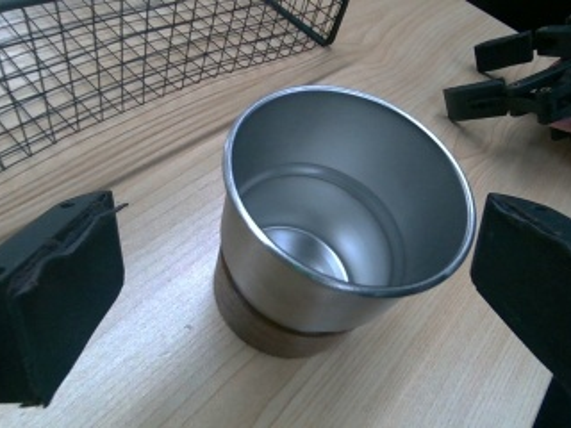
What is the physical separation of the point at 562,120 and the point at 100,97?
11.23 inches

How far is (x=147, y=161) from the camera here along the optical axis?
20.6cm

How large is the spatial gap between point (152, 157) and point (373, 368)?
0.501 ft

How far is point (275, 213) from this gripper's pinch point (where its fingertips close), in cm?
7.5

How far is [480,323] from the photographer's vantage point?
0.647 ft

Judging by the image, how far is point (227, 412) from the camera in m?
0.149

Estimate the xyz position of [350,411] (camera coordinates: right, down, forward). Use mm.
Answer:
(27, 81, 160)

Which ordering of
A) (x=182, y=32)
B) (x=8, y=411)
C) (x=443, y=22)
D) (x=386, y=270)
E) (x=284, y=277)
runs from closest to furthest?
(x=284, y=277), (x=8, y=411), (x=386, y=270), (x=182, y=32), (x=443, y=22)

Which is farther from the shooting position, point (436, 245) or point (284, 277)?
point (436, 245)

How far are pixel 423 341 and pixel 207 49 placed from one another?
0.230 meters

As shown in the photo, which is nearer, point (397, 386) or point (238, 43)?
point (397, 386)

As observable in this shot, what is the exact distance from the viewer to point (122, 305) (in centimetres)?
16.1

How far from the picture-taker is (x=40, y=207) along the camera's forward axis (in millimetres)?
177

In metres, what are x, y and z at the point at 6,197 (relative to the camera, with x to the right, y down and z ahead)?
(-0.130, -0.008, 0.175)

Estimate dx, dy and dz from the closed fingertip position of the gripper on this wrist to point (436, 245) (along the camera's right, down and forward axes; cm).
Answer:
(5.0, 1.5, 2.5)

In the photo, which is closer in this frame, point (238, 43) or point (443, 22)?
point (238, 43)

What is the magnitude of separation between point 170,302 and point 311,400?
0.072m

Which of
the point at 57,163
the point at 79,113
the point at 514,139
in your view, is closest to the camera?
the point at 57,163

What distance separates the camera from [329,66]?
0.964ft

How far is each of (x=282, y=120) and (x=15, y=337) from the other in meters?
0.107

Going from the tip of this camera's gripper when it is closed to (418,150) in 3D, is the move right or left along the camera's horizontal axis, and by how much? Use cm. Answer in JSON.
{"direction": "right", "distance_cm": 4.7}

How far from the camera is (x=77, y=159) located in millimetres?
196

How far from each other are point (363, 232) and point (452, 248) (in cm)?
5.9

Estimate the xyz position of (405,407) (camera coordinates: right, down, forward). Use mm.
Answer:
(51, 82, 166)

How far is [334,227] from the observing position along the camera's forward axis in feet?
0.600

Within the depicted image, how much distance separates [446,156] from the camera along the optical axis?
133 millimetres

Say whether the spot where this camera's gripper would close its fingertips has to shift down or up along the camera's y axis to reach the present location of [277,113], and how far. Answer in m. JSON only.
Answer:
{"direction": "up", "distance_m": 0.031}
